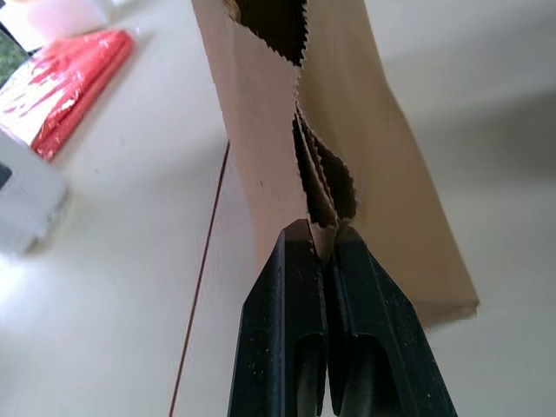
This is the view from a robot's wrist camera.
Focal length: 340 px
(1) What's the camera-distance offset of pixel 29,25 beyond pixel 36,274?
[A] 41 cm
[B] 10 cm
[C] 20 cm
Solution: C
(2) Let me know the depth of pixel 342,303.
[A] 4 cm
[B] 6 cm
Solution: B
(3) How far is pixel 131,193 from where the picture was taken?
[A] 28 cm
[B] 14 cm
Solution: A
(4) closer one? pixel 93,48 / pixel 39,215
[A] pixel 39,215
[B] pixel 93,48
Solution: A
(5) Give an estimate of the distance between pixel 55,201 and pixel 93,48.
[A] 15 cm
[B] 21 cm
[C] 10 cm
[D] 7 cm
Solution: B
